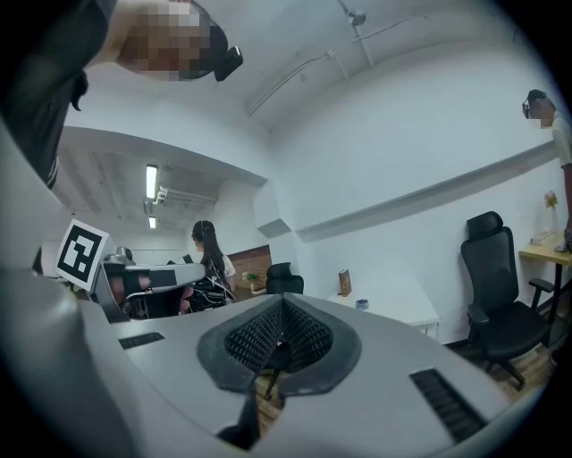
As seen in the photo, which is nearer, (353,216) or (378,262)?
(378,262)

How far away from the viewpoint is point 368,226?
115.0 cm

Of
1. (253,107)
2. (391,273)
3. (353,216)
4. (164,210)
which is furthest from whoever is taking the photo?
(164,210)

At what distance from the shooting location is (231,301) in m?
0.725

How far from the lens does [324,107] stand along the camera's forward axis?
4.336 feet

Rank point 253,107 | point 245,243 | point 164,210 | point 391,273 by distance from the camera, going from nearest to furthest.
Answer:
point 391,273, point 253,107, point 245,243, point 164,210

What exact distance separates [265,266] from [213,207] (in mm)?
2236

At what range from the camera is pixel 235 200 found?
2468 mm

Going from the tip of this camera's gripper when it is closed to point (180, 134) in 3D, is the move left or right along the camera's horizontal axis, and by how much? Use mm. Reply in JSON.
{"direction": "left", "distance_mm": 892}

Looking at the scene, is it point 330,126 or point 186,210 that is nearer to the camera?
point 330,126

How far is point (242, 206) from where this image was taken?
2.286 m

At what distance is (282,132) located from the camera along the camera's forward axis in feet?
5.698

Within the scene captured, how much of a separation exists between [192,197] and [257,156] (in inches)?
90.45

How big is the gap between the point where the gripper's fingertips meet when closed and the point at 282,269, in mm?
1298

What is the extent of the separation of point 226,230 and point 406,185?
2799 millimetres

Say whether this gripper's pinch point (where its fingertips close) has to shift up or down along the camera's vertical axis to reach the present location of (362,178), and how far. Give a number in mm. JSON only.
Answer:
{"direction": "up", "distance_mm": 472}

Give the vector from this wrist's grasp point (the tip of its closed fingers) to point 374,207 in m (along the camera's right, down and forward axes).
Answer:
(0.764, -0.214, 0.928)

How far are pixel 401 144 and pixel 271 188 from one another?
4.509 feet

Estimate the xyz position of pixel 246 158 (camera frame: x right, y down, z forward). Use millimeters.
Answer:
(-437, -741, 1369)

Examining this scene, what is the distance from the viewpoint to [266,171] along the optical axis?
1.585 metres

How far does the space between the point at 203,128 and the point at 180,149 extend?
370mm

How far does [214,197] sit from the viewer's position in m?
3.132

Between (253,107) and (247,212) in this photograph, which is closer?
(253,107)

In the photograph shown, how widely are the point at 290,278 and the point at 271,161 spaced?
1.481 metres

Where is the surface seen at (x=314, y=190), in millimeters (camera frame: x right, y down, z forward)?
(296, -375, 1369)

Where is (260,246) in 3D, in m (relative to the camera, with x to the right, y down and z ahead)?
(-0.364, 0.296, 1.903)

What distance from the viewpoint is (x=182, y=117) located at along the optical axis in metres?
0.868
